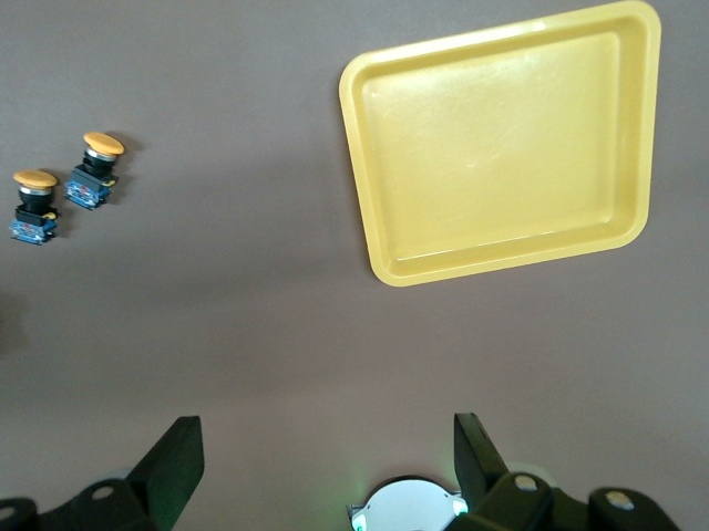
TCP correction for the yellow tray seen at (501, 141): right: 7 inches, up: 7 inches
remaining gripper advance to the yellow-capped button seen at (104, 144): 12 inches
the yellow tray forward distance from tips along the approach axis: 14 inches
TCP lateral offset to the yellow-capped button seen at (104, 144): left: 10 inches
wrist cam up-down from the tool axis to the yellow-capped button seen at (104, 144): up: 6 inches
